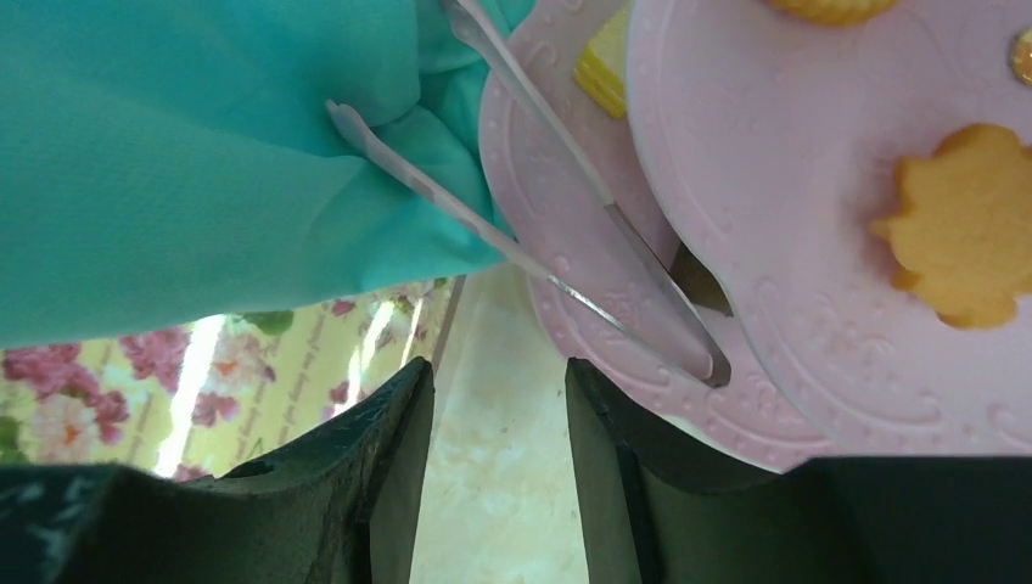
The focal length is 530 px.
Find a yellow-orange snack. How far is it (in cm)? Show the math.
Position in the image: (958, 230)
Edges: (951, 134), (951, 325)
Size in pixels = 325 - 134 = 191 px
True size ≈ 4.2 cm
Depth = focal length × true size / size in pixels = 530 × 4.2 / 191 = 11.7 cm
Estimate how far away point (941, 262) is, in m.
0.11
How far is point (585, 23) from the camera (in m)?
0.22
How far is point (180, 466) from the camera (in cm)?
22.3
